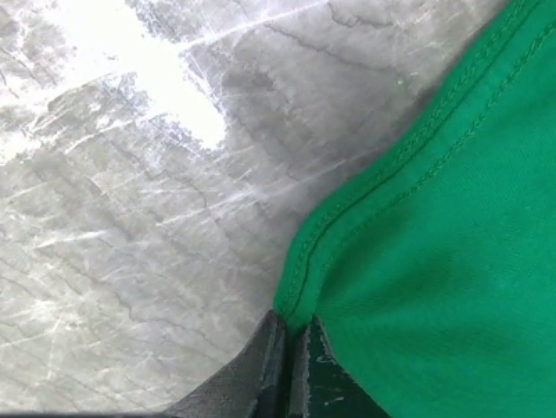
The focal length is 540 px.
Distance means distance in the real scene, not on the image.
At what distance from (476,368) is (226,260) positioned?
0.080 m

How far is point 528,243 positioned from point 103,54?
4.45 inches

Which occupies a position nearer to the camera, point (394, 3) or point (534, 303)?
point (394, 3)

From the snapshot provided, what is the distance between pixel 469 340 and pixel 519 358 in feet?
0.057

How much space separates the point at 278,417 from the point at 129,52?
88 mm

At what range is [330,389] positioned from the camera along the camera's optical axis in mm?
88

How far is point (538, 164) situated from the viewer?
0.421 ft

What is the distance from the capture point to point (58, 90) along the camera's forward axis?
13.2 centimetres

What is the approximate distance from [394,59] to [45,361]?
12.9cm

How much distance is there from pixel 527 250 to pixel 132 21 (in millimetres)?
110

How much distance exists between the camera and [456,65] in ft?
0.403

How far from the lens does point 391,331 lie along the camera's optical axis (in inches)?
5.83

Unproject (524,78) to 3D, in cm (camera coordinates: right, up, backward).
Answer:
(5.6, 2.9, -12.1)

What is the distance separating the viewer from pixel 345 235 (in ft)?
0.450

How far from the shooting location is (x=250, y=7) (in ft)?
0.401

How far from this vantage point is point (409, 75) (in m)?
0.125

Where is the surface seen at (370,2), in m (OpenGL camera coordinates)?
(0.020, 0.044, -0.120)

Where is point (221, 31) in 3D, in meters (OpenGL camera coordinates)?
(-0.012, 0.039, -0.124)

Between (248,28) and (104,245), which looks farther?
(104,245)

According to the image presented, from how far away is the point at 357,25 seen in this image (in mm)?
122

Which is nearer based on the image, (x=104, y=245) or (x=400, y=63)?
(x=400, y=63)
